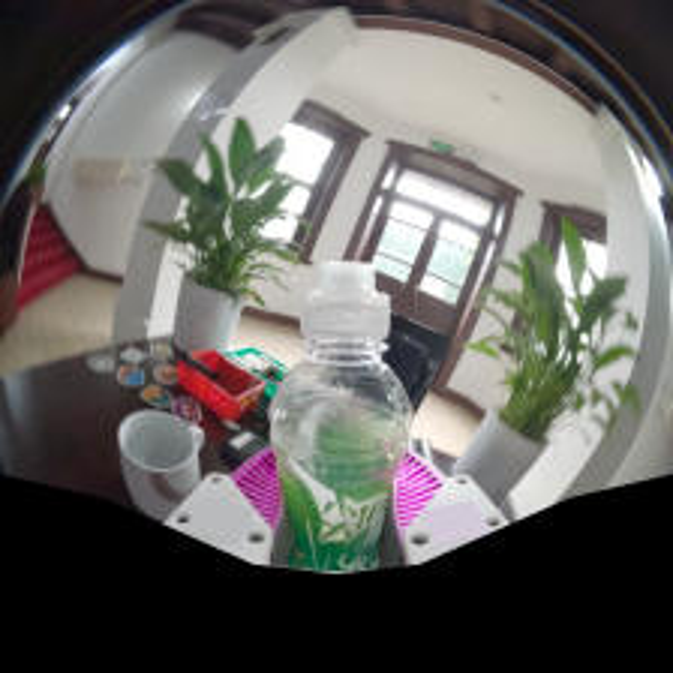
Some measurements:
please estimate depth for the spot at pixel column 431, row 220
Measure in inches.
122.1 in

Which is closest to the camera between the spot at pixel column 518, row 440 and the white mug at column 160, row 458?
the white mug at column 160, row 458

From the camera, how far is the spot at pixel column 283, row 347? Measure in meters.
2.867 m

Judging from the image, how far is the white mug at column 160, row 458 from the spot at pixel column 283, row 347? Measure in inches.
105.3 in

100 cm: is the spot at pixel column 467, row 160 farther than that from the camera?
yes

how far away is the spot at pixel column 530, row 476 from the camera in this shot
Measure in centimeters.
88.5 cm

